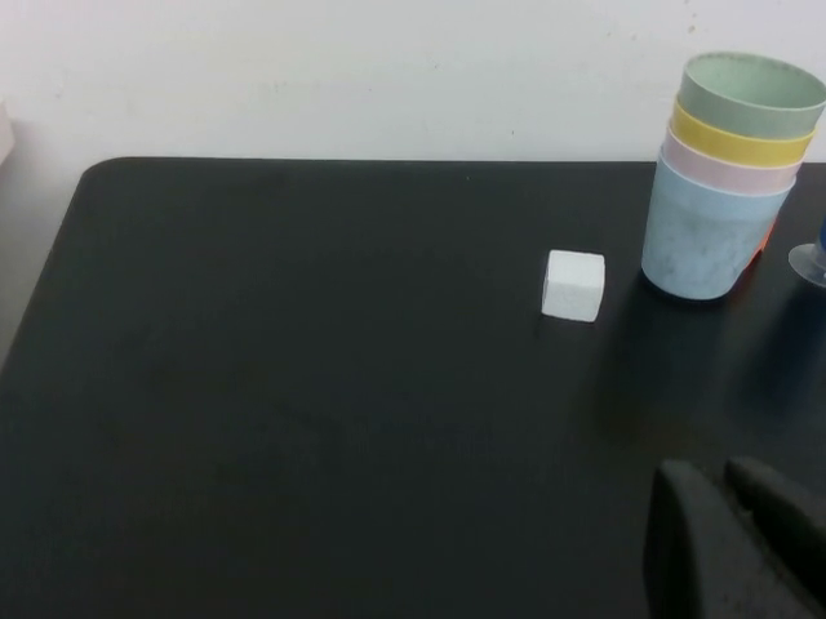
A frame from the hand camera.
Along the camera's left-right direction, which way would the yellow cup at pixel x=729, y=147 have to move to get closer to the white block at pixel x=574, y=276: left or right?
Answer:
left
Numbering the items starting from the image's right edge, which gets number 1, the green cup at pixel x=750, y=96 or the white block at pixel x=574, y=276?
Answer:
the green cup
